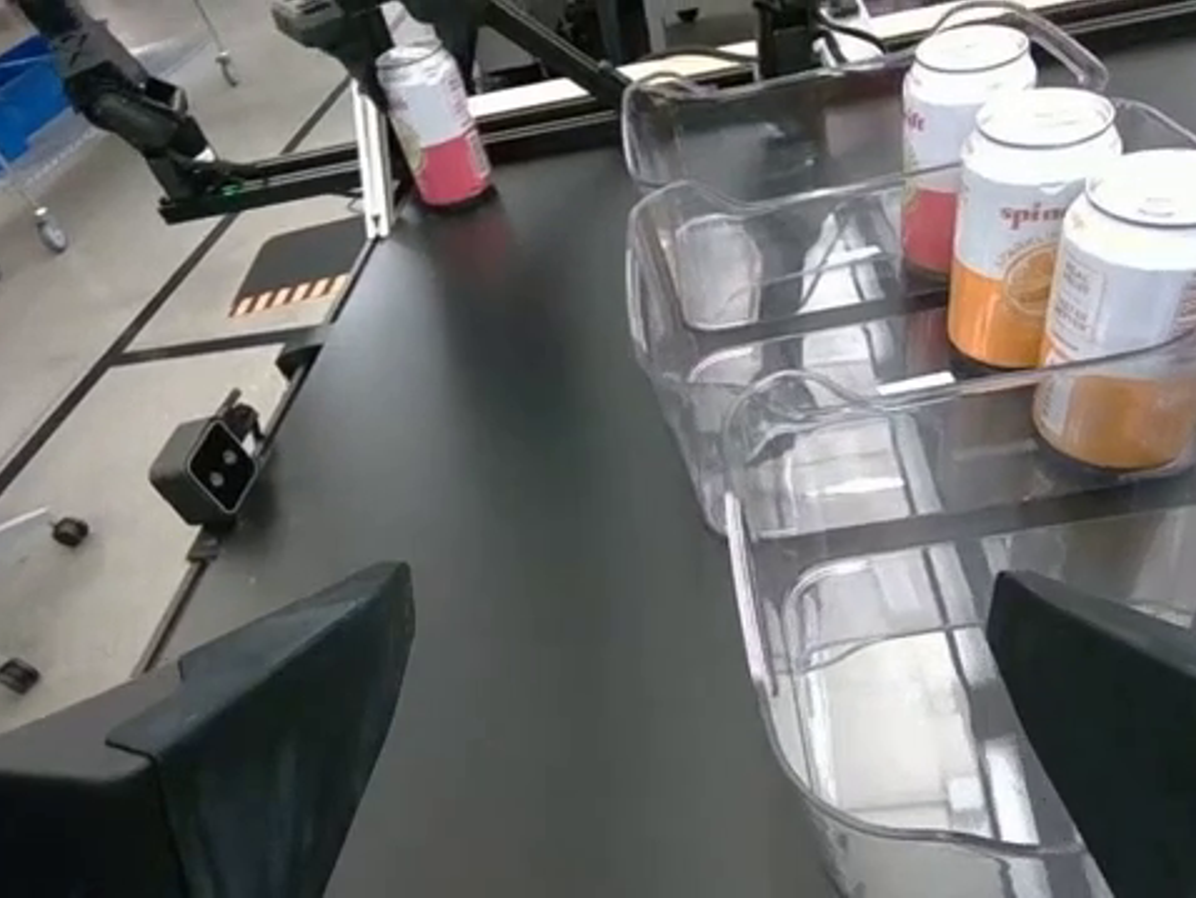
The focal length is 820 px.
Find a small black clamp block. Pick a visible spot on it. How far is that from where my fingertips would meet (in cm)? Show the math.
Where the fingertips would meet: pixel (706, 590), depth ~ 10.9 cm
Small black clamp block: pixel (206, 464), depth ~ 45.1 cm
Ahead = object depth - fingertip depth = 45.1 - 10.9 = 34.2 cm
Right of the fingertips ~ -24.5 cm
Down from the fingertips ~ -1.2 cm
Straight-line distance = sqrt(ahead**2 + right**2 + down**2) = sqrt(34.2**2 + (-24.5)**2 + (-1.2)**2) = 42.1 cm
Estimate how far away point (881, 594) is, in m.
0.34
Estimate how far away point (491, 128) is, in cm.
80.4
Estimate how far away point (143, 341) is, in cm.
249.0
